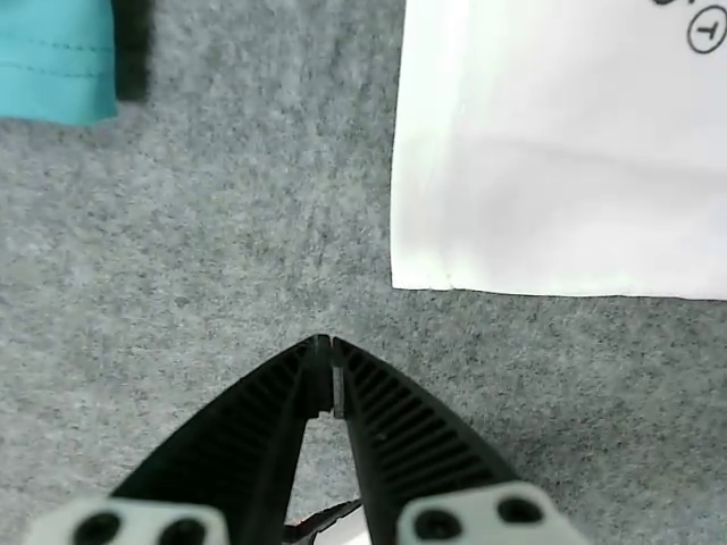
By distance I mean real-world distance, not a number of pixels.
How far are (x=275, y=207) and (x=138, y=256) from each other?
0.052 metres

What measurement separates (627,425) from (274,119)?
0.185m

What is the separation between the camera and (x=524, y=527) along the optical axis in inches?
2.81

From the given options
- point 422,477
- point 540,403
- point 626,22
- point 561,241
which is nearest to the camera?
point 422,477

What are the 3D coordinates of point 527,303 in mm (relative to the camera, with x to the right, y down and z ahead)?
(65, 13, 187)

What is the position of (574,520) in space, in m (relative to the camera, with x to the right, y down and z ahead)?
(0.104, 0.117, 0.239)

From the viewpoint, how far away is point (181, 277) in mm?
182

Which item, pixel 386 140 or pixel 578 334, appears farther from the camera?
pixel 578 334

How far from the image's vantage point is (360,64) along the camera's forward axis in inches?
5.83

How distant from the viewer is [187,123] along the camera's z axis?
0.512 ft

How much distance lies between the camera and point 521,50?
147mm

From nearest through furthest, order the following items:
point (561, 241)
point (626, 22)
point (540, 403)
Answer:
point (626, 22) → point (561, 241) → point (540, 403)

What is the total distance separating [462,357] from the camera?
0.648 feet

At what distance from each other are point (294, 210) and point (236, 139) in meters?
0.029

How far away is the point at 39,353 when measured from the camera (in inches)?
7.79

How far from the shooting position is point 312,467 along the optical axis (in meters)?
0.224

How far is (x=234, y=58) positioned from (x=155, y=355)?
11.4 centimetres

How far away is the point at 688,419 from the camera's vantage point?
21.3cm

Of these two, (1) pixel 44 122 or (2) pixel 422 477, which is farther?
(1) pixel 44 122

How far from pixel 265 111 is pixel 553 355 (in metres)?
0.138

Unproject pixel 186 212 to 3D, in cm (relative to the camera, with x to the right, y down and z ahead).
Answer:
(-5.3, -1.8, 17.0)

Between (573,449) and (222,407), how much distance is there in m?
0.175

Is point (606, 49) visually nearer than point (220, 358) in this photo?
Yes
